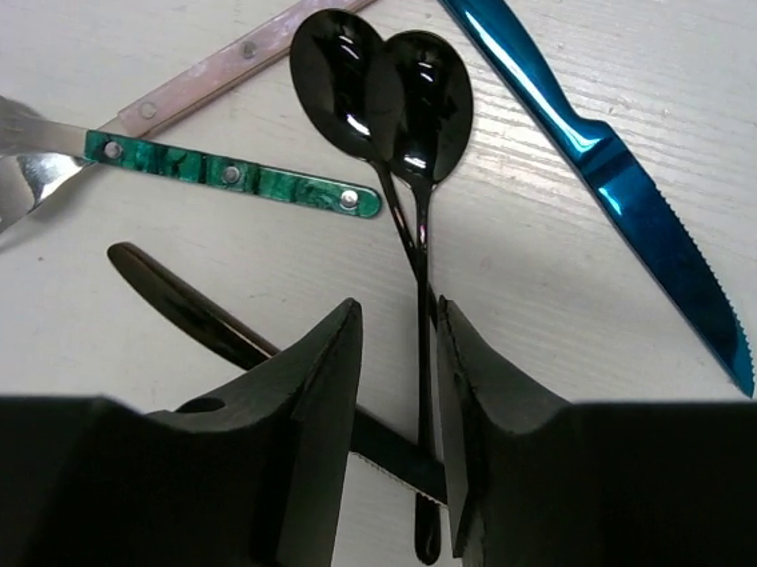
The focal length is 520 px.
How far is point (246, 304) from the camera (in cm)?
21.6
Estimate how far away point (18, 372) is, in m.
0.23
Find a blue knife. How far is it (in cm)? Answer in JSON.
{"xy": [621, 186], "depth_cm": 19.1}
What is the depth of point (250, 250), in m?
0.21
